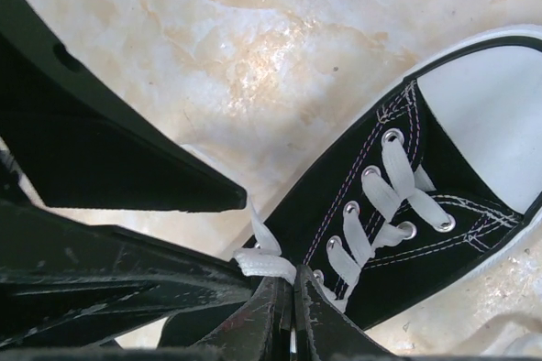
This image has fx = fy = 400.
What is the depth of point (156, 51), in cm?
23.4
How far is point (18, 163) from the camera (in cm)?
12.9
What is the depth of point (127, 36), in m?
0.239
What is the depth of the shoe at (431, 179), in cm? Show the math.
Real size ≈ 8.4 cm
Endpoints: (368, 110), (500, 255)
Apparent size = √((500 - 368)² + (255 - 110)²) = 196 px
Depth = focal length · real size / apparent size = 400 · 8.4 / 196 = 17.1 cm
